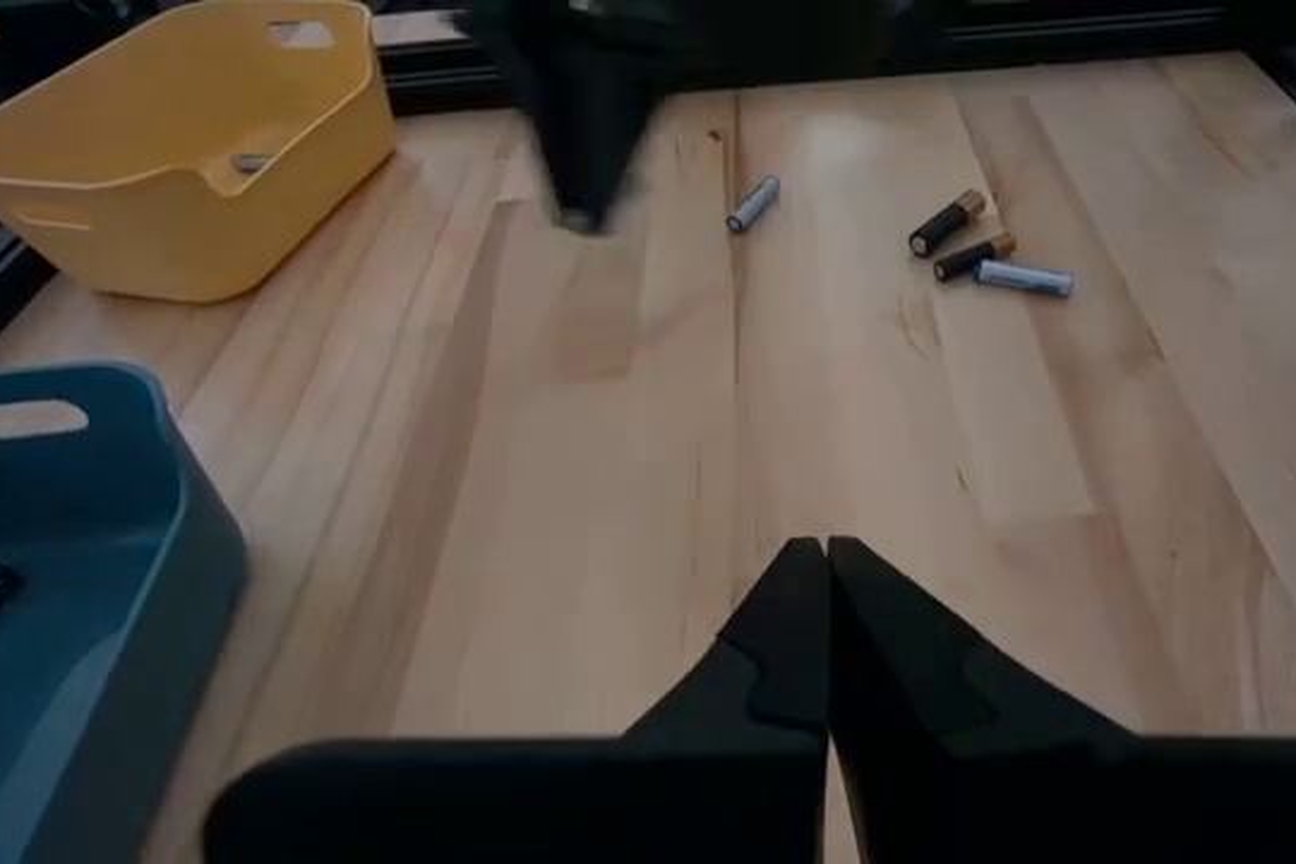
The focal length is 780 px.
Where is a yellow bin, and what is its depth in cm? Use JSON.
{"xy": [195, 147], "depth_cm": 48.6}
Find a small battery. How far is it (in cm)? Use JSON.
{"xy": [1033, 279], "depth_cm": 35.6}
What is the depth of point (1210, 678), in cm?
24.0
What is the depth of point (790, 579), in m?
0.089
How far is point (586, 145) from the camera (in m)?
0.257
